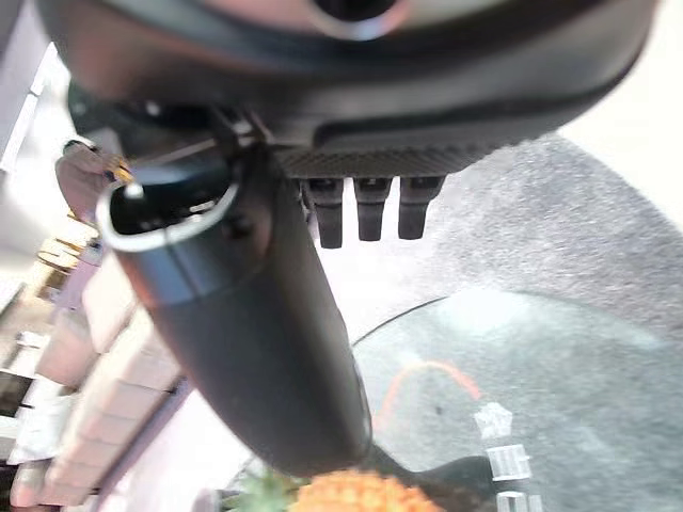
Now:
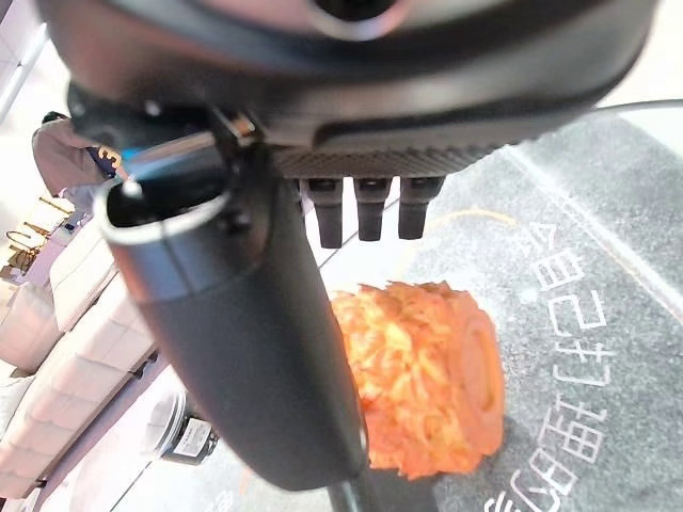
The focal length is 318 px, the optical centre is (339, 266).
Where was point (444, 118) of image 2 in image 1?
on the gripper
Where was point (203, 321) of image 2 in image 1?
on the gripper
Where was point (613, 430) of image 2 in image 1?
out of view
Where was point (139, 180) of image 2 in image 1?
on the gripper
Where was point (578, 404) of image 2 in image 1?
out of view
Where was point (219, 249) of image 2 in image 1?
on the gripper
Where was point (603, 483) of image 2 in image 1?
out of view
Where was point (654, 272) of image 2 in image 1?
out of view
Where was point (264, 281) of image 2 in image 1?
on the gripper
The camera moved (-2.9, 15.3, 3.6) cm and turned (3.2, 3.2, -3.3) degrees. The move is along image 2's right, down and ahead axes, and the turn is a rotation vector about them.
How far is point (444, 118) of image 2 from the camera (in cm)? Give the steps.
In image 1: it moves with the camera, so can't triangulate
Depth by eye ~ 4.8 cm
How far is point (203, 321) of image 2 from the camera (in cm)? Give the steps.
In image 1: it moves with the camera, so can't triangulate
Depth by eye ~ 4.9 cm
